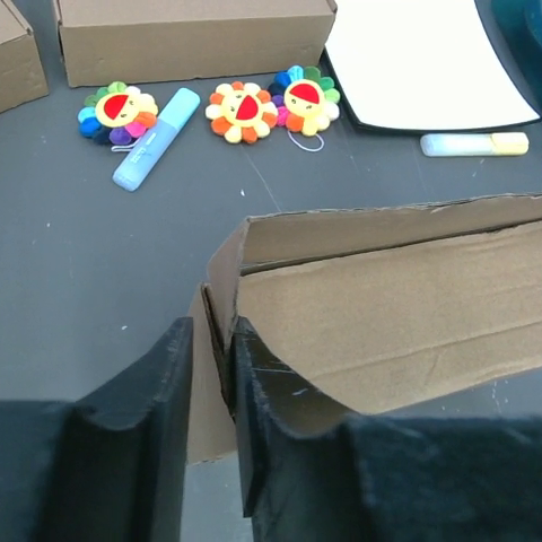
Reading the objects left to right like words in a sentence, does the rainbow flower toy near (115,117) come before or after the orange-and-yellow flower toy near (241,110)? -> before
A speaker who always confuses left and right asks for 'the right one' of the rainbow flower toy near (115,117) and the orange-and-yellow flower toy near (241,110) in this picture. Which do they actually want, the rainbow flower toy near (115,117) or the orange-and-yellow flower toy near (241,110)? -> the rainbow flower toy
